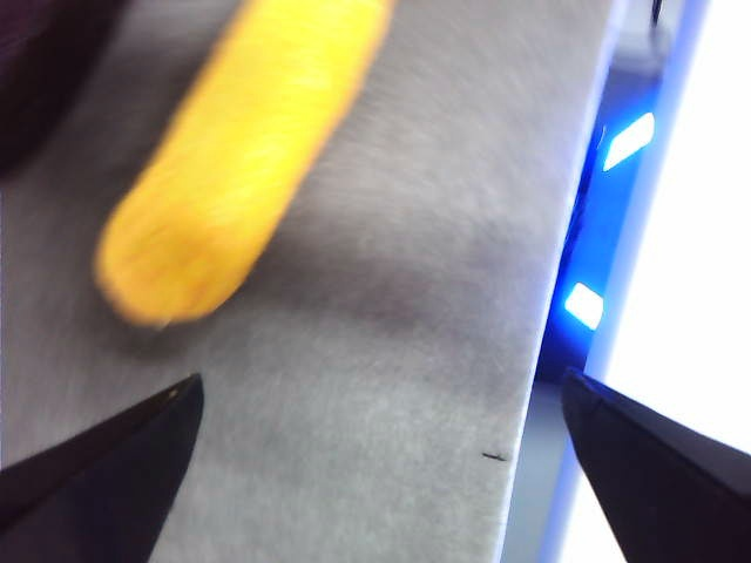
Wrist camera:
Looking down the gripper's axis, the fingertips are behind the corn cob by 4.8 centimetres.
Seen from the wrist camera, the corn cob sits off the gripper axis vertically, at 4.8 centimetres up.
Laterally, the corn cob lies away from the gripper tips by 4.5 centimetres left.
